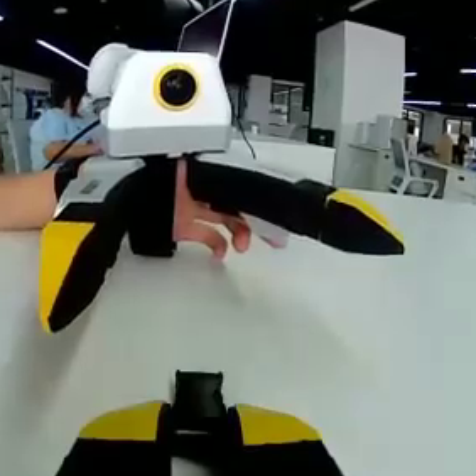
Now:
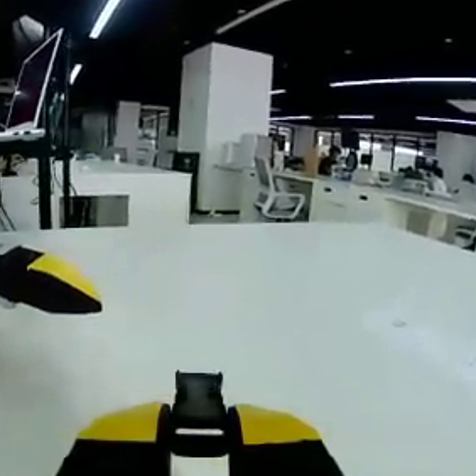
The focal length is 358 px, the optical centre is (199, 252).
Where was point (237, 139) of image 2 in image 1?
[372, 119]
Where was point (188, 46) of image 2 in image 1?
[321, 23]
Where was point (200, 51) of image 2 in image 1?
[333, 28]
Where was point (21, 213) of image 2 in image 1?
hidden
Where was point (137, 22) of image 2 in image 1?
out of view
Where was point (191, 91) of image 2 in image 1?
[325, 69]
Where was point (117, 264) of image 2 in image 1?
hidden
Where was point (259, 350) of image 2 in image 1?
[467, 291]
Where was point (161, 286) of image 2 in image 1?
hidden
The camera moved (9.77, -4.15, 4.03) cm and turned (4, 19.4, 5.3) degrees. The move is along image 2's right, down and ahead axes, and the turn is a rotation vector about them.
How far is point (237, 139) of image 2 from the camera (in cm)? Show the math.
Same point in image 1: (372, 119)
Lens distortion: too large to triangulate
Depth by eye ≈ 476.8 cm
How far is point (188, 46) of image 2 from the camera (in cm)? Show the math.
Same point in image 1: (321, 23)
Lens distortion: too large to triangulate
Depth by eye ≈ 467.2 cm
